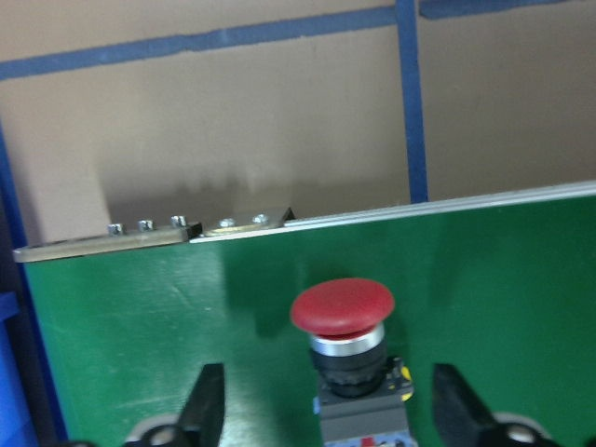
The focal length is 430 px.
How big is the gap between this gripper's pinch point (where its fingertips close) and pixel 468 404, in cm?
4.8

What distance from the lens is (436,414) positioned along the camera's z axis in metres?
0.15

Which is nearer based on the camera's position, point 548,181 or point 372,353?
point 372,353

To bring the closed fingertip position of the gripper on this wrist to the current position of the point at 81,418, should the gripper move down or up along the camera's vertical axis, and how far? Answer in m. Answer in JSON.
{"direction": "down", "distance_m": 0.035}

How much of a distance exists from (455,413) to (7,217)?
0.27 meters

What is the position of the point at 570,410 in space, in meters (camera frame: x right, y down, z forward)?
(0.120, 0.082, 0.191)

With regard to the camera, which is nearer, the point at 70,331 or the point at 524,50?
the point at 70,331

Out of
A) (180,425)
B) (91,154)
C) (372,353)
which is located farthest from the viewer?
(91,154)

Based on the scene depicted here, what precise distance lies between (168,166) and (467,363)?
18.8cm

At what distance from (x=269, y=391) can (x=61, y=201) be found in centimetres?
16.7

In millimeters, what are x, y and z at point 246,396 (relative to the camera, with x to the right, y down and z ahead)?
(-25, 79, 199)

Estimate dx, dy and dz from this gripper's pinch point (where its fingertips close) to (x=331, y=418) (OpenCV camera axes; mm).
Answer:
(0, 18, 8)

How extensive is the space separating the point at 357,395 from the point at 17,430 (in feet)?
0.75

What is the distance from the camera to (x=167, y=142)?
24.8 cm

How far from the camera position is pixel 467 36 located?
230 mm

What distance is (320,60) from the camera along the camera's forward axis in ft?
0.77

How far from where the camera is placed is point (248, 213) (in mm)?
250

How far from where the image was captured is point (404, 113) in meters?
0.24

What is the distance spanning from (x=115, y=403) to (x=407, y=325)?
140 mm

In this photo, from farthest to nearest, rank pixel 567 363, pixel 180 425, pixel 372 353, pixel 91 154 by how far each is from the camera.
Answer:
pixel 91 154, pixel 567 363, pixel 372 353, pixel 180 425

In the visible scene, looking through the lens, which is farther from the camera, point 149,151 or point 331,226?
point 149,151

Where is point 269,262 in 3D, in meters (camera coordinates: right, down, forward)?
(-0.013, 0.016, 0.186)

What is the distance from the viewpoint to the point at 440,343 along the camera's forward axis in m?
0.19

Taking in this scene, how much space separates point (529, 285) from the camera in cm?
18.3

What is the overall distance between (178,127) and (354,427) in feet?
0.59

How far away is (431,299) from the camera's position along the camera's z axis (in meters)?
0.19

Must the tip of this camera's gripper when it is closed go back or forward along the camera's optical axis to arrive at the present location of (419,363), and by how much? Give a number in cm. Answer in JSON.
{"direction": "forward", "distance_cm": 3.1}
